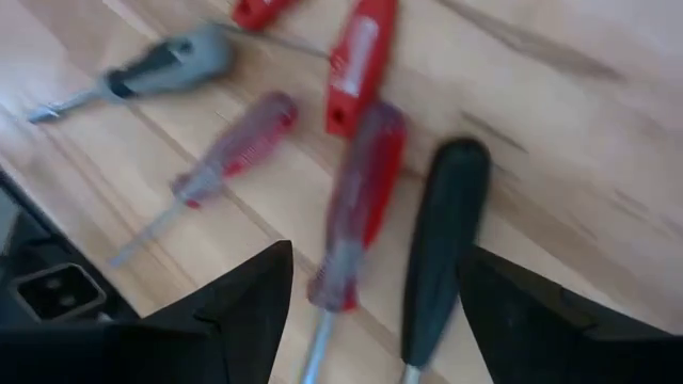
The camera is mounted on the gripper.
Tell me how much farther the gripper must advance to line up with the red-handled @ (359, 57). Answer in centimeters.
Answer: about 8.0cm
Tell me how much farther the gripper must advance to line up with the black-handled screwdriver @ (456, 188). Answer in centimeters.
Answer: about 4.1cm
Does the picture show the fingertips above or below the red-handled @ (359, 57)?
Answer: below
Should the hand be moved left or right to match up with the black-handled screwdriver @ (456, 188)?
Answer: right
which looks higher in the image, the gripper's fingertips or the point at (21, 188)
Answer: the point at (21, 188)
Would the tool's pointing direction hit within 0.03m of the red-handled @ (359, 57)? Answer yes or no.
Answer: no
